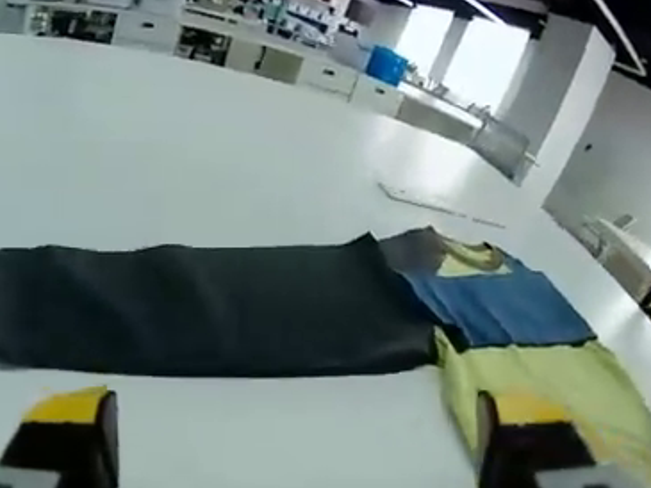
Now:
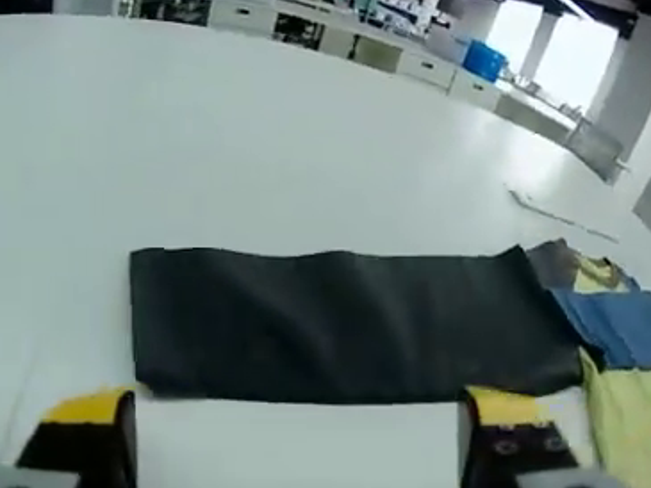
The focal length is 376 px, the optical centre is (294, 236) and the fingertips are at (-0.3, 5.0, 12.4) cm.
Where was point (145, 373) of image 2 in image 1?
out of view
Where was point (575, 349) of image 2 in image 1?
[429, 328]
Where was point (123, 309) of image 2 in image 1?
out of view
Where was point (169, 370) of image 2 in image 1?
[8, 352]
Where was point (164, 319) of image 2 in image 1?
[9, 309]
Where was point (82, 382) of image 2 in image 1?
out of view
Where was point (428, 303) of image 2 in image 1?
[256, 288]
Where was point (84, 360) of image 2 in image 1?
out of view
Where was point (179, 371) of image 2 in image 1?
[16, 352]
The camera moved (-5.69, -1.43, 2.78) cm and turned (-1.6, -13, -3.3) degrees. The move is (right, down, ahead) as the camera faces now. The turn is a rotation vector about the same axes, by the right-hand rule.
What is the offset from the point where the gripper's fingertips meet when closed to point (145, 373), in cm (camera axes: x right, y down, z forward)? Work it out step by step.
Match in image 1: out of view, so can't triangulate
Estimated depth: about 14.6 cm
Right of the camera: about -6.5 cm
Down from the camera: about 6.0 cm
From the fingertips = (right, down, depth) - fingertips = (-6.5, 6.0, 14.6) - (-0.3, 5.0, 12.4) = (-6.2, 1.0, 2.2) cm
Is that point where the fingertips would close? no
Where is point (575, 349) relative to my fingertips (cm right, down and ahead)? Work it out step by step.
Match in image 1: (429, 328)
Lens distortion: too large to triangulate
Estimated depth: about 22.7 cm
Right of the camera: about 22.3 cm
Down from the camera: about 9.1 cm
From the fingertips = (right, down, depth) - fingertips = (22.3, 9.1, 22.7) - (-0.3, 5.0, 12.4) = (22.6, 4.1, 10.3) cm
Is that point where the fingertips would close? no
